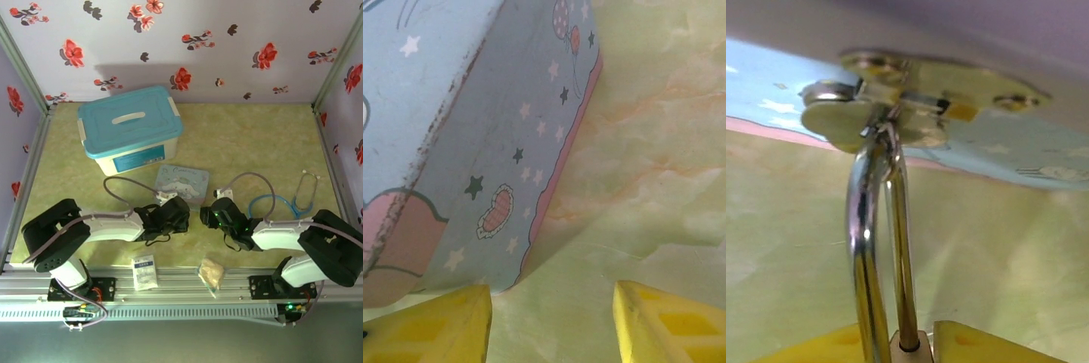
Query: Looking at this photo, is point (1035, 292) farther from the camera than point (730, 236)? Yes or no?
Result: Yes
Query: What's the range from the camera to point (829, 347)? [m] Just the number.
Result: 0.07
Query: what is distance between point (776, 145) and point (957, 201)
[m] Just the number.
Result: 0.05
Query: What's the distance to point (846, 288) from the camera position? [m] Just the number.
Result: 0.10
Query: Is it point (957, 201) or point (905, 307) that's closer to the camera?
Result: point (905, 307)
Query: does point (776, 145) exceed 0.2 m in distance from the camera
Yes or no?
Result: No
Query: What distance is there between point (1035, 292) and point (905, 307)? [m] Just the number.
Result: 0.06
